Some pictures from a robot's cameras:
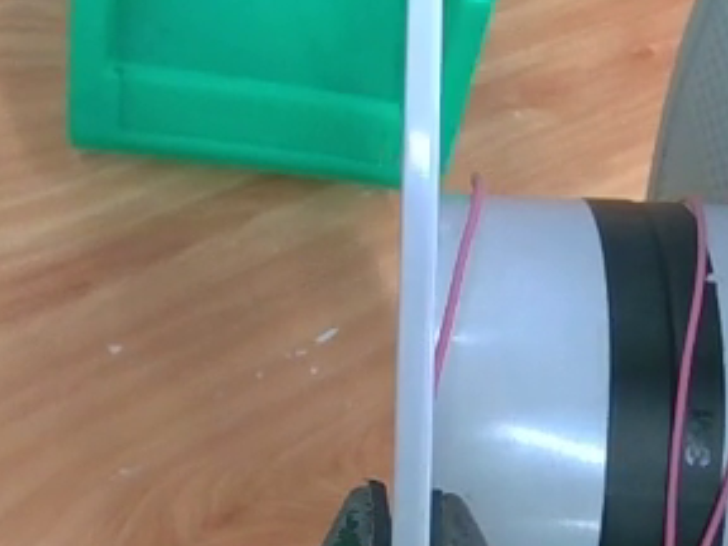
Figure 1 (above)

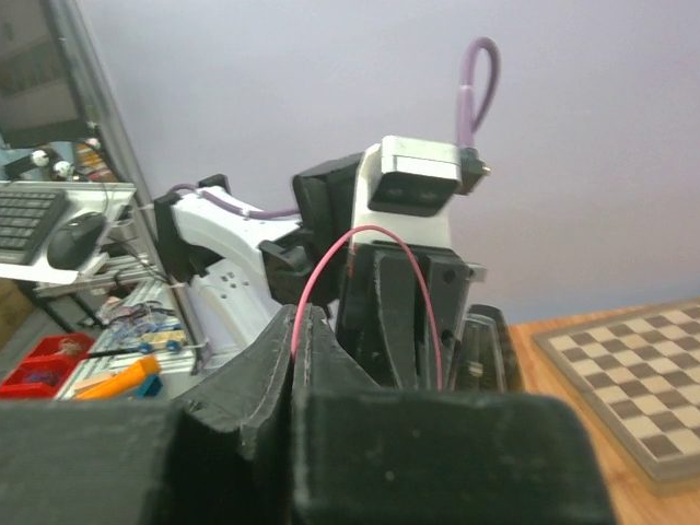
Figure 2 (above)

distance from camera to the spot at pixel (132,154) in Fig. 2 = 743 mm
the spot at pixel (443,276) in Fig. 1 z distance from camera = 164 mm
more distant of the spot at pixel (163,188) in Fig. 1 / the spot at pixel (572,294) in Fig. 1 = the spot at pixel (163,188) in Fig. 1
